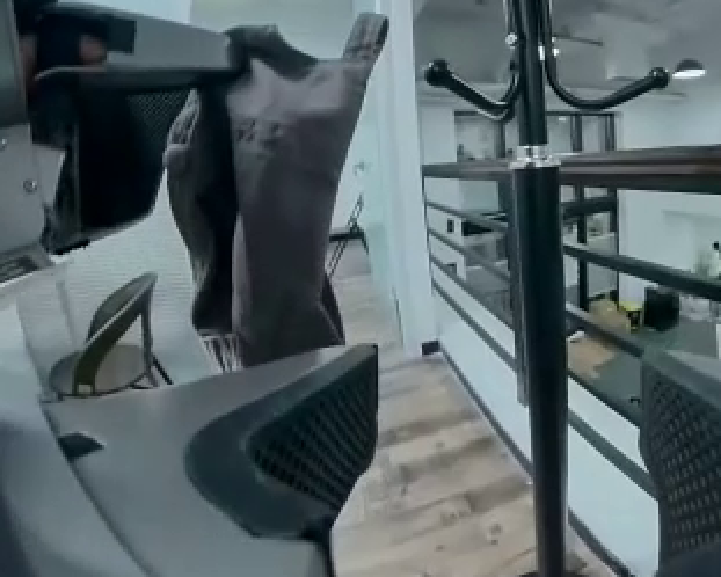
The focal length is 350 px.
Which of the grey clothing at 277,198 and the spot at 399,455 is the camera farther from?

I'd go with the spot at 399,455.

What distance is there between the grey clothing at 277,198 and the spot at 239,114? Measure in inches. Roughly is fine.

Around 2 in.

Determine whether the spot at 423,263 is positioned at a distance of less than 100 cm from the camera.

No.

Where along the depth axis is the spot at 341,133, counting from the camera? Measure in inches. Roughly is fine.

7 in.

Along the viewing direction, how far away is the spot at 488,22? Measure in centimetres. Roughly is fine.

Roughly 358 cm from the viewpoint.

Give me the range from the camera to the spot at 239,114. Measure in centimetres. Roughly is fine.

Depth: 17 cm.

